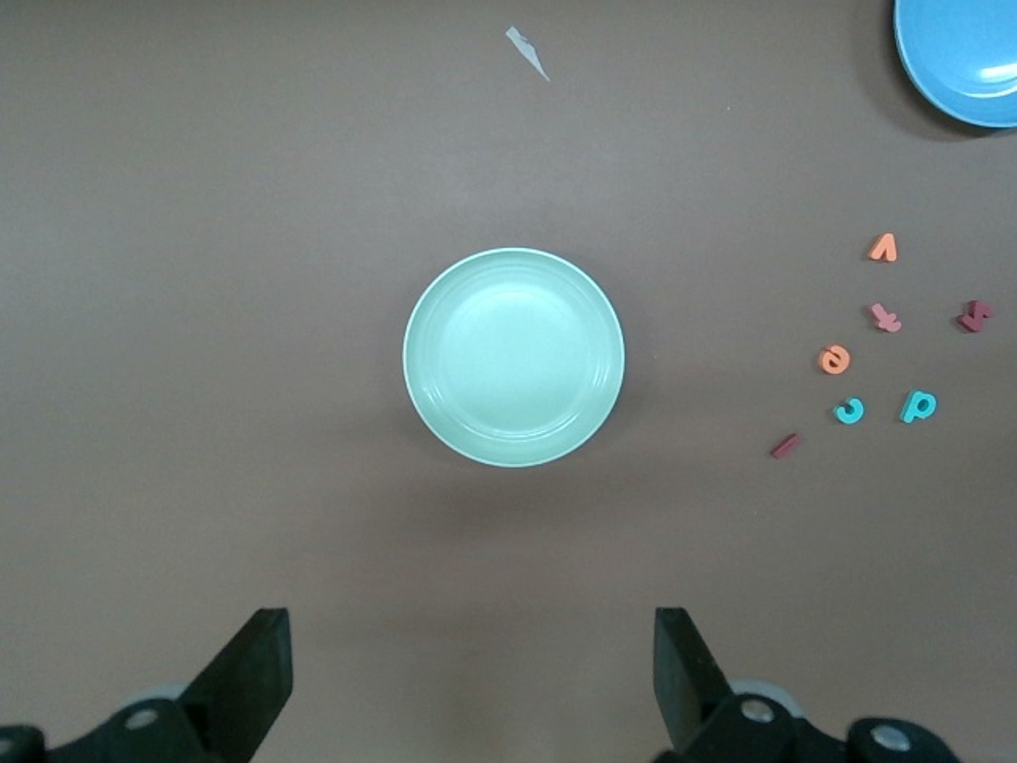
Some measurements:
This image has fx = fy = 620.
Side to side, the width of the plate at 514,348 is about 19.6 centimeters.
